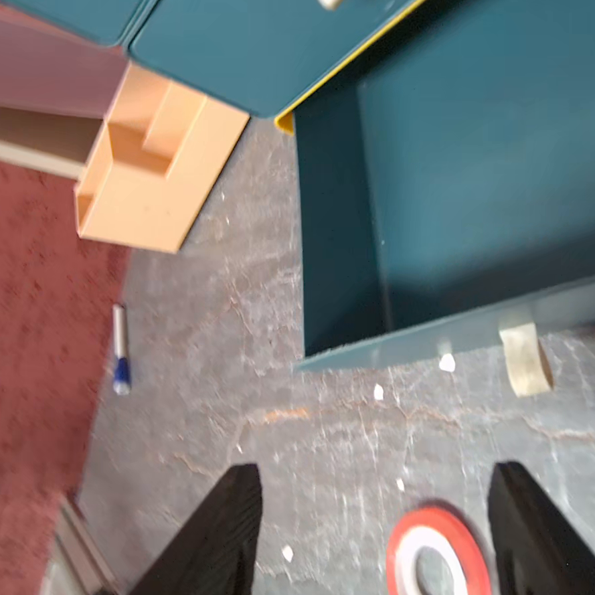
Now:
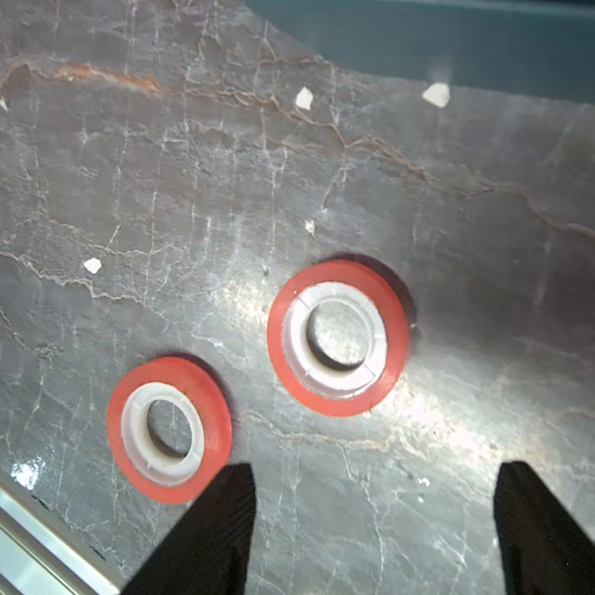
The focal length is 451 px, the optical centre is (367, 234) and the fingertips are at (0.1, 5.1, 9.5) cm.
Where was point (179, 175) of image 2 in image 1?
[324, 468]
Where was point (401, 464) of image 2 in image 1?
out of view
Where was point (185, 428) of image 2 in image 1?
out of view
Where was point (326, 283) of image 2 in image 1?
[414, 530]
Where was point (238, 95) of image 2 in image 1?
[346, 403]
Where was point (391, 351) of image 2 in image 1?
[472, 584]
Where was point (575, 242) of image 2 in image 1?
[571, 446]
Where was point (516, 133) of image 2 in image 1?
[500, 373]
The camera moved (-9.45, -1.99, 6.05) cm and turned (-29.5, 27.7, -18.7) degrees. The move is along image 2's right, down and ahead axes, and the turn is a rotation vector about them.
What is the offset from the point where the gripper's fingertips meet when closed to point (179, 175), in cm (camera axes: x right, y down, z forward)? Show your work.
In image 1: (324, 468)
Lens distortion: small
Corrected for the turn = (324, 468) rotated by (29.5, -27.7, 18.7) degrees = (47, 170)
Disparity in x = 47 − 179 = -132 px
Pixels from centre = 47 − 367 = -320 px
Depth = (focal length × move right − pixels from centre × move ahead) / disparity = (451 × (-9.45) − (-320) × 6.05) / (-132) = (-4261.95 − (-1936)) / (-132) = -2325.95 / (-132) = 17.6 cm
Right of the camera = (x − centre x) × depth / focal length = (179 − 367) × 17.6 / 451 = -7.3 cm
Down from the camera = (y − centre y) × depth / focal length = (175 − 234) × 17.6 / 451 = -2.3 cm
From the fingertips = (right, down, depth) − fingertips = (-7.3, -2.3, 17.6) − (0.1, 5.1, 9.5) = (-7.4, -7.4, 8.1) cm
Between the fingers? no
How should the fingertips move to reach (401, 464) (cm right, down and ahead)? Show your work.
In image 1: out of view, so can't triangulate
Depth by eye ≈ 16.6 cm
Right of the camera ≈ 1.2 cm
Down from the camera ≈ 7.9 cm
From the fingertips = (right, down, depth) − fingertips = (1.2, 7.9, 16.6) − (0.1, 5.1, 9.5) = (1.1, 2.8, 7.1) cm
Between the fingers? no
